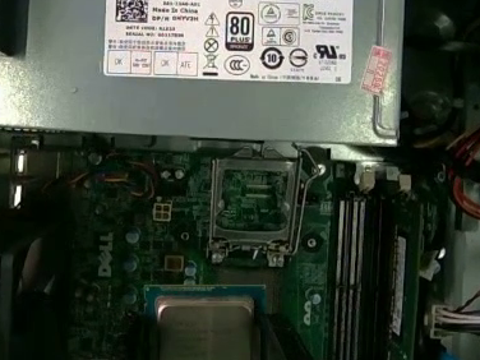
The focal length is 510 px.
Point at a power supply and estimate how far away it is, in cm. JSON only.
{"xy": [202, 13], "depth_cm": 15.8}
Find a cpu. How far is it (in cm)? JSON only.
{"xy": [202, 338], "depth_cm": 15.3}
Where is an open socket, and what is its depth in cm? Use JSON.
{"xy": [254, 210], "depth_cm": 29.9}
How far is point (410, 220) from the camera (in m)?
0.271
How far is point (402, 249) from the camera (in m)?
0.275
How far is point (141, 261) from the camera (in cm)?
29.9
